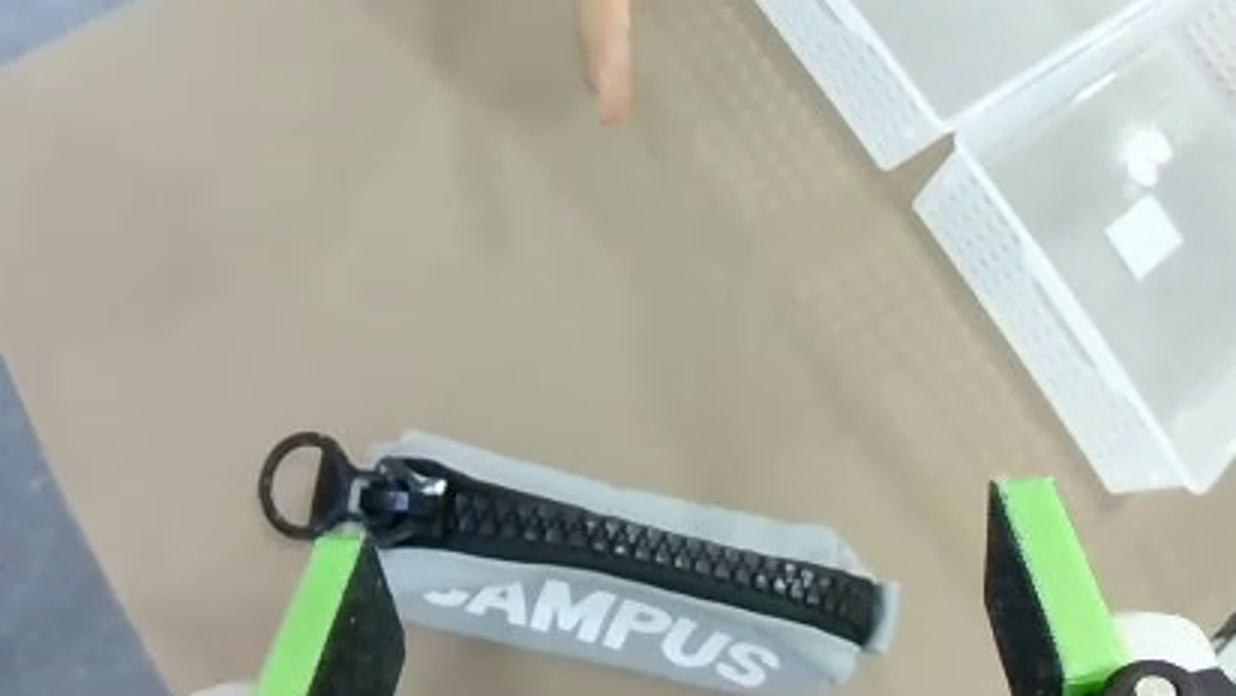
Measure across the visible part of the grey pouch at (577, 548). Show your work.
Physical span ≈ 7.7 cm
Opposite edges: (553, 652), (594, 480)
Apparent span = √((594 - 553)² + (652 - 480)²) = 177 px
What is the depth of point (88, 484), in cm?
43.3
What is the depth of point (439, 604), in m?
0.432
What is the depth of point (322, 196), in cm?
50.5
